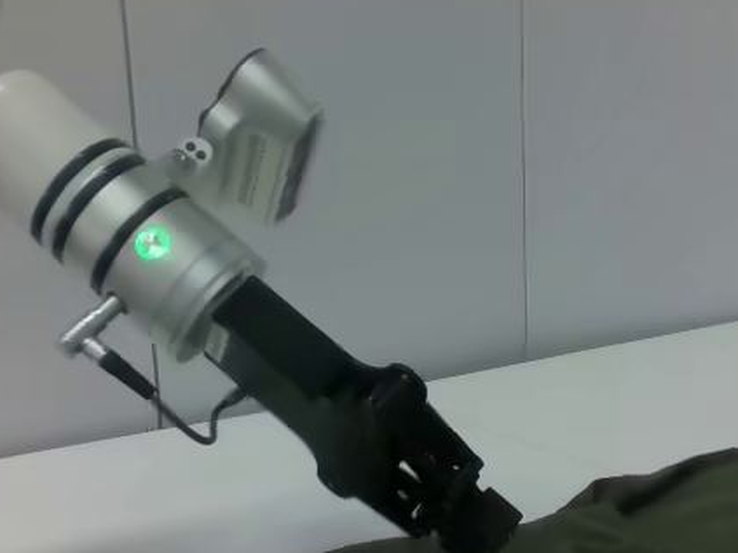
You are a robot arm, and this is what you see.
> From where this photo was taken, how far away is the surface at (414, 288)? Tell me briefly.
About 100.0 centimetres.
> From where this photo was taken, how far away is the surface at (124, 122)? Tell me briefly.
About 84.0 centimetres.
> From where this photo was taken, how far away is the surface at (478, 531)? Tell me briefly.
About 47.4 centimetres.
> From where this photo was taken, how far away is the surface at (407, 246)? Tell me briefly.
About 98.9 centimetres.
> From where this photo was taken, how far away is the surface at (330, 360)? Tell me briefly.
About 48.0 centimetres.
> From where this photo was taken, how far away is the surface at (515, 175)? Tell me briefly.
About 104.4 centimetres.
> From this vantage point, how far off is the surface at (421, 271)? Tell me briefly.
100.1 centimetres.
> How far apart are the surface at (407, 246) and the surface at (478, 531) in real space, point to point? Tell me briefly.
Around 53.5 centimetres, point to point.
